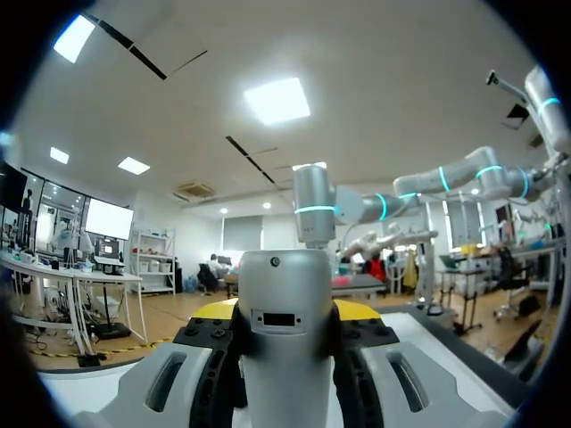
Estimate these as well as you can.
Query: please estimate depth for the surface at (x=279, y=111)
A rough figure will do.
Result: 190 centimeters
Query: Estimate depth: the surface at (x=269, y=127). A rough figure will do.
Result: 226 centimeters
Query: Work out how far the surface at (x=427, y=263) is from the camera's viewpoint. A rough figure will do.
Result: 180 centimeters
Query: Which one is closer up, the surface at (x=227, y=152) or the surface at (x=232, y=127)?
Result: The surface at (x=232, y=127)
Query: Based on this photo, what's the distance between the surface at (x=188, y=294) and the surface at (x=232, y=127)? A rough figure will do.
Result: 414 centimeters
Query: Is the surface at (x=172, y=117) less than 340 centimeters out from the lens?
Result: Yes
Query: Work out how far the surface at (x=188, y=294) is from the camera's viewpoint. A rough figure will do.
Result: 412 centimeters
